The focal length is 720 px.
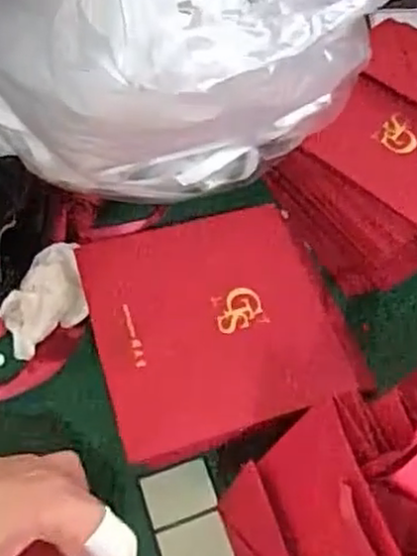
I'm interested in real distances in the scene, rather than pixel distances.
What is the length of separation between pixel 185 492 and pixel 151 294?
0.116m

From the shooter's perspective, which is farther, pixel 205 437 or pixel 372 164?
pixel 372 164

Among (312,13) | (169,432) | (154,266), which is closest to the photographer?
(312,13)

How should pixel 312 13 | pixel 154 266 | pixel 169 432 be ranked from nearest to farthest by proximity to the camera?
pixel 312 13 → pixel 169 432 → pixel 154 266

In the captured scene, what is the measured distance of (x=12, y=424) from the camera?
17.80 inches

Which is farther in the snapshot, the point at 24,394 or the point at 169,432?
the point at 24,394

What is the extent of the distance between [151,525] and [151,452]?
0.047 meters

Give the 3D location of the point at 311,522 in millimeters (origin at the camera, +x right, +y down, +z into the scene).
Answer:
(48, 112, 349)

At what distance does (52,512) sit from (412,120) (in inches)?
12.69

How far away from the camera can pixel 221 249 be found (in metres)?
0.461

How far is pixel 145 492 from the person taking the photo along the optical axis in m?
0.432

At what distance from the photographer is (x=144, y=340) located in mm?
437

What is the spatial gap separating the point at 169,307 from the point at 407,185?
0.556 ft

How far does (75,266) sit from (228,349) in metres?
0.115

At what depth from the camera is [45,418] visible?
0.454m

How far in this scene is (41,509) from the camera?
0.338 m

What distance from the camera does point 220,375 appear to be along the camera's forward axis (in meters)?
0.433

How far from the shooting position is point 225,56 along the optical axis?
25.3cm

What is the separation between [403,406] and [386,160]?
19.2cm

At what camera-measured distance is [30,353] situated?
1.496 ft

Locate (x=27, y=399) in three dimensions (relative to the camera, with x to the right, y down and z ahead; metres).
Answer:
(-0.113, 0.074, 0.458)

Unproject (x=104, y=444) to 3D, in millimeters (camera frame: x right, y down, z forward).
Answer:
(-62, 98, 446)

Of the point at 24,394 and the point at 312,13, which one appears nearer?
the point at 312,13
